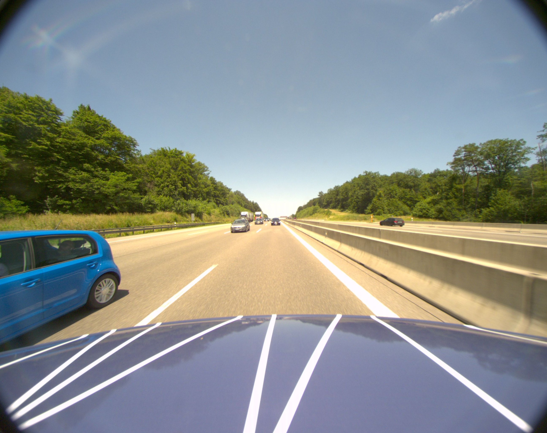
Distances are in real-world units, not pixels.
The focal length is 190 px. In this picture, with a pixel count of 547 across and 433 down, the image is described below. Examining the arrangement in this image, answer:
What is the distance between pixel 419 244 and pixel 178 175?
2197 inches

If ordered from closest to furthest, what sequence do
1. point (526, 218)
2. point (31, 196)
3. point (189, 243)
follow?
point (189, 243)
point (31, 196)
point (526, 218)

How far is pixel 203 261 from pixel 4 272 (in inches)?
196

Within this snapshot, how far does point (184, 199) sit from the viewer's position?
5145 centimetres

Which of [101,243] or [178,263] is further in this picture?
[178,263]

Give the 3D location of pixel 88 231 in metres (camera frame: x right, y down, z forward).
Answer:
(-20.41, 1.38, 21.02)

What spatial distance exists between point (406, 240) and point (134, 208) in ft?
136

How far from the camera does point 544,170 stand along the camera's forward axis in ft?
132

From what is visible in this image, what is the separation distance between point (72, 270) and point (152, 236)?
21.1 meters

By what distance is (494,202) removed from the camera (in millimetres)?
43067

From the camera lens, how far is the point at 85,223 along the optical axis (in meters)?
21.4

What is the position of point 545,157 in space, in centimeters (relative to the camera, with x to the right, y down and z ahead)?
(6593, -1472, 4668)

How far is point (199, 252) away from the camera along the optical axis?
31.4 feet

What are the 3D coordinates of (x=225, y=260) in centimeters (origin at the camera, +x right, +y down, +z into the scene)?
(-197, 166, 763)

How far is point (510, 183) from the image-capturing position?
170 ft

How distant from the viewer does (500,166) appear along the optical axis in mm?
47306

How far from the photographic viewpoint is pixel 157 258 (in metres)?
8.67

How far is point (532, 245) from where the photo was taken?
10.1 m

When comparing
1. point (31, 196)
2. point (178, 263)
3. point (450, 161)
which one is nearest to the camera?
point (178, 263)

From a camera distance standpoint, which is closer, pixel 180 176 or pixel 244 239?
pixel 244 239

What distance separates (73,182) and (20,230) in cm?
1389

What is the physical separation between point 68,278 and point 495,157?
2954 inches

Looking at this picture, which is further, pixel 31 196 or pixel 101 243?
pixel 31 196
